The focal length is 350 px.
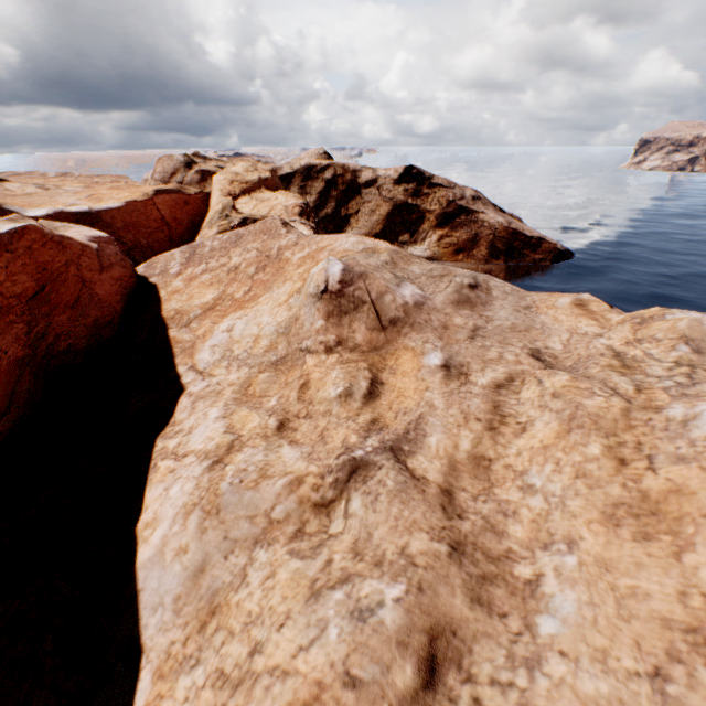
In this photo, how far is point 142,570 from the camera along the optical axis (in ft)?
27.1

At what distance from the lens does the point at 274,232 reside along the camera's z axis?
19.7m

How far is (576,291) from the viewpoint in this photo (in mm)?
33219

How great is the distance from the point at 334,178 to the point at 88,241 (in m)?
31.4

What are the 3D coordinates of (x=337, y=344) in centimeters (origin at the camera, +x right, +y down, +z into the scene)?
(-58, -30, 1279)

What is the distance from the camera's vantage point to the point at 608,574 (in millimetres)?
6523

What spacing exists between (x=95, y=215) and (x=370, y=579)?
98.3 ft

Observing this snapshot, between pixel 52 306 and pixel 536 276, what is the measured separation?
39.1 m

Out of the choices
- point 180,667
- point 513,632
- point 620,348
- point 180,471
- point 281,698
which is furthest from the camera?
point 620,348

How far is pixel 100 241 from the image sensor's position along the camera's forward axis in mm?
18031

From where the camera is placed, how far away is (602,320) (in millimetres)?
12617

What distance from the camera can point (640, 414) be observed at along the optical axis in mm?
8844

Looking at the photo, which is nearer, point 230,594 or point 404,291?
point 230,594

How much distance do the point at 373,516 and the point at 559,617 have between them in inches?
149

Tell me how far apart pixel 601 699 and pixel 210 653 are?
21.7ft

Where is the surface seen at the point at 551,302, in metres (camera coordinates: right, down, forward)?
(7.79, -1.97, 13.88)

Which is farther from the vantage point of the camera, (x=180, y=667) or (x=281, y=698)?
(x=180, y=667)

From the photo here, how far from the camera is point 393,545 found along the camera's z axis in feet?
24.3

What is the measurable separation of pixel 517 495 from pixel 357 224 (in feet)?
130

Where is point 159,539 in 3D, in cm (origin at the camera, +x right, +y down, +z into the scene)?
(-478, 461, 871)

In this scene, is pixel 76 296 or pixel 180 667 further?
pixel 76 296

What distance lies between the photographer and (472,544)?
7602mm

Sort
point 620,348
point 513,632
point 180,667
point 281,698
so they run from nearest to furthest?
point 281,698, point 513,632, point 180,667, point 620,348
